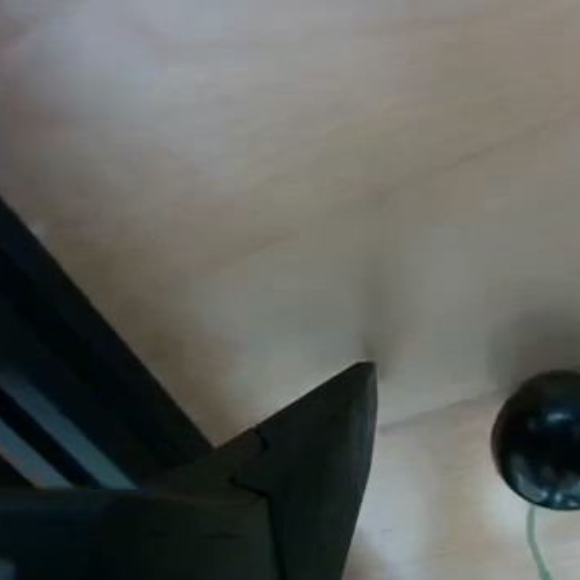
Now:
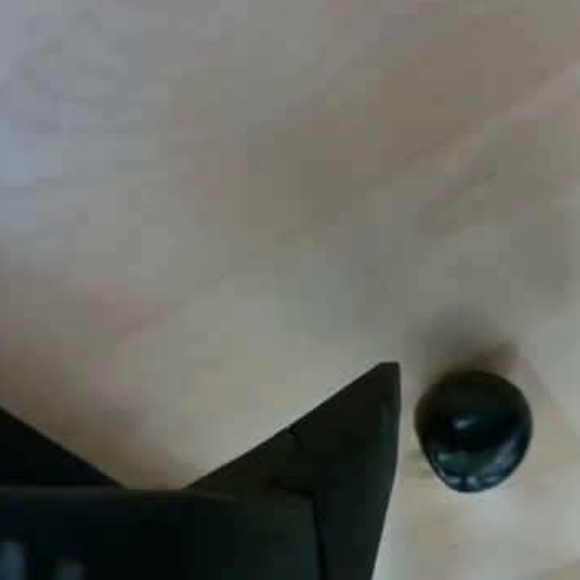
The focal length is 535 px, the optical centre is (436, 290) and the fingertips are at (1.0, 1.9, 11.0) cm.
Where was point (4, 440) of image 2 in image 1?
[91, 345]
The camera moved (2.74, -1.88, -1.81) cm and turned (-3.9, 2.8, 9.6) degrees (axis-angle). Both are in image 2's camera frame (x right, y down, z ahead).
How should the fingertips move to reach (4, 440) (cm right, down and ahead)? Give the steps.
In image 1: (91, 345)
Lens distortion: small
With the camera's turn undone = (91, 345) rotated by (3.9, -2.8, -9.6) degrees = (68, 370)
Shift in y = 370 - 440 = -70 px
Pixels from centre = 370 - 290 = 80 px
Depth = (focal length * move down - pixels from centre * move ahead) / shift = (535 * (-1.88) - 80 * (-1.81)) / (-70) = (-1005.8 - (-144.8)) / (-70) = -861 / (-70) = 12.3 cm
Right of the camera ≈ -10.1 cm
Down from the camera ≈ 3.5 cm
Offset = (right, down, depth) - fingertips = (-10.1, 3.5, 12.3) - (1.0, 1.9, 11.0) = (-11.1, 1.6, 1.3) cm
Between the fingers? no
